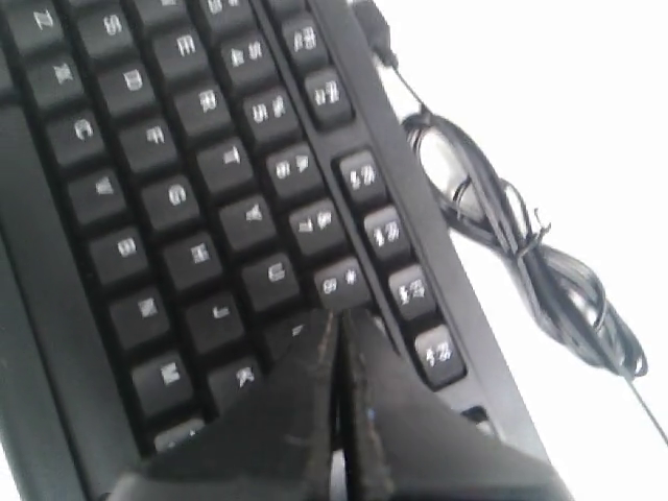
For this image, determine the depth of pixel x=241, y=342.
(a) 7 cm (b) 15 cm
b

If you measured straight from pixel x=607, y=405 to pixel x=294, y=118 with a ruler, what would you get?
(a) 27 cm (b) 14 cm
b

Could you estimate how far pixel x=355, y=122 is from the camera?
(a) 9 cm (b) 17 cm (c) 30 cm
b

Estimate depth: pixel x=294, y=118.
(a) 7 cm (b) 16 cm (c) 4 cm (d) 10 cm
b

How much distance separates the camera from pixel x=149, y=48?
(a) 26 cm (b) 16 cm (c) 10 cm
b

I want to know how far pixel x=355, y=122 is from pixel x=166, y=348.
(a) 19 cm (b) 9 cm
b

